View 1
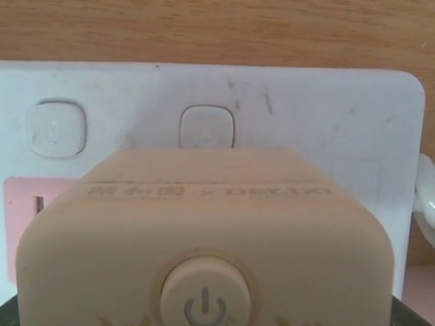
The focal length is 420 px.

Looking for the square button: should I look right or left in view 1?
left

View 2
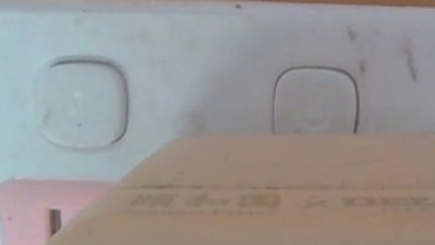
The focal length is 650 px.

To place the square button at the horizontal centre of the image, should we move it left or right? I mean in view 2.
right

